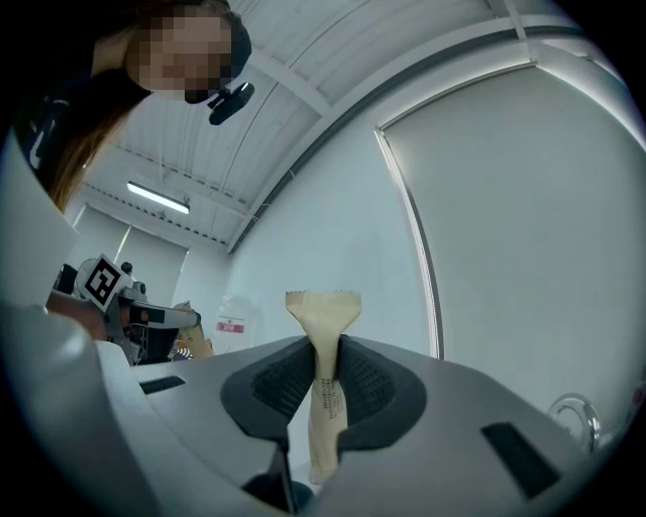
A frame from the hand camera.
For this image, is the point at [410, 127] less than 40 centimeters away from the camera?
No
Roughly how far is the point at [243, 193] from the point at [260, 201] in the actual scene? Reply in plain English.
Straight-line distance, the point at [243, 193] to the point at [260, 201]: 41 centimeters.
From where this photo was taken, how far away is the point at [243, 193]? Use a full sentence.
In camera coordinates, the point at [243, 193] has a depth of 212 centimeters.
